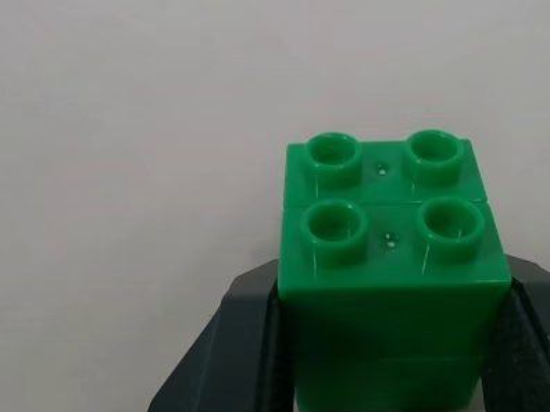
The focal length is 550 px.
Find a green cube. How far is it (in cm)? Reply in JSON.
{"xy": [393, 276], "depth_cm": 7.8}
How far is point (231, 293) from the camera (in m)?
0.078
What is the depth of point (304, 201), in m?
0.090
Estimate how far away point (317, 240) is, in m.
0.078
